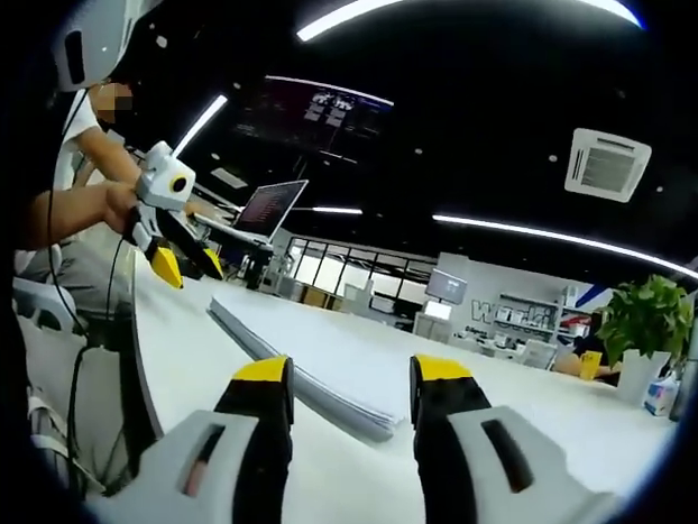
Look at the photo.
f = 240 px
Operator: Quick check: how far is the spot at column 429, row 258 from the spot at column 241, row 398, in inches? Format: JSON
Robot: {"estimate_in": 221.5}
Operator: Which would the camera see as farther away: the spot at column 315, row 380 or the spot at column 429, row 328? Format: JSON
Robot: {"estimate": "spot at column 429, row 328"}
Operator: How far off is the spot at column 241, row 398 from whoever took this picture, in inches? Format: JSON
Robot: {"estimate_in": 2.6}
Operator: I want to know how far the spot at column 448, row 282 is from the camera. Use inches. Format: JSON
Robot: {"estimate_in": 119.8}
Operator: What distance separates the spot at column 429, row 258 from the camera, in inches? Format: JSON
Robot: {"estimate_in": 210.7}
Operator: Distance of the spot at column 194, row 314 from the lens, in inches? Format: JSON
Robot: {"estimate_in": 9.6}
